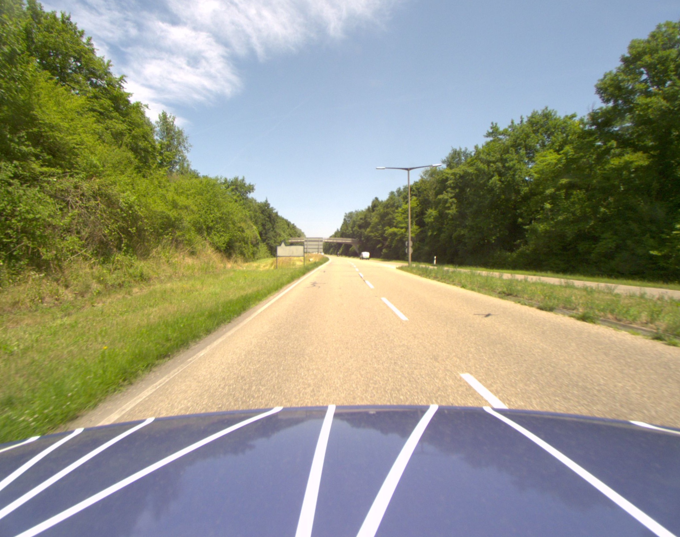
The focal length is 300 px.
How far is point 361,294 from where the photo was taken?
11750 mm

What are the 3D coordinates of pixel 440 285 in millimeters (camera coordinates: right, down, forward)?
(4826, 783, 14851)

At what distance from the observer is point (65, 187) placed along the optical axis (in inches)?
409

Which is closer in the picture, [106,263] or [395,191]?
[106,263]

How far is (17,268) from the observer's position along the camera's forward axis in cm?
777

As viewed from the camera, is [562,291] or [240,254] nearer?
[562,291]

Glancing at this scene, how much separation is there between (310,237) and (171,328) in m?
61.5

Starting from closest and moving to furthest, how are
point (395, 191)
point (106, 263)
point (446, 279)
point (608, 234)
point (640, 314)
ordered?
point (640, 314)
point (106, 263)
point (446, 279)
point (608, 234)
point (395, 191)

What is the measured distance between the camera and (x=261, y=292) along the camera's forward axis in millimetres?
10957

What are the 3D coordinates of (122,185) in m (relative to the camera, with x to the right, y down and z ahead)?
(-9.41, -3.58, 12.65)

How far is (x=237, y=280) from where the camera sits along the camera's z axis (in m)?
17.3

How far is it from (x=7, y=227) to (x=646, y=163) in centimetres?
3929

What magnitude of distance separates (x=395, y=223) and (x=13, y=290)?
61177 mm

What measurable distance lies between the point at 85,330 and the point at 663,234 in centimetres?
2717

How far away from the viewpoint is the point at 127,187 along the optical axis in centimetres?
1269

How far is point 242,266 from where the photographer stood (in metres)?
28.9

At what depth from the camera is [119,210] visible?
1205cm

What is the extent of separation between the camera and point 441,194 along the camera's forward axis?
145ft

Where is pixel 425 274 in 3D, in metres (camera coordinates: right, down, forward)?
(5.29, 0.37, 18.93)

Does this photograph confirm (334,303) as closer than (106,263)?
Yes

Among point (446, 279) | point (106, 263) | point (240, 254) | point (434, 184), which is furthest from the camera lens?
point (434, 184)

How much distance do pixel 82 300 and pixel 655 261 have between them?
27.3 metres

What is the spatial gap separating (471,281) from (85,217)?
15517 millimetres
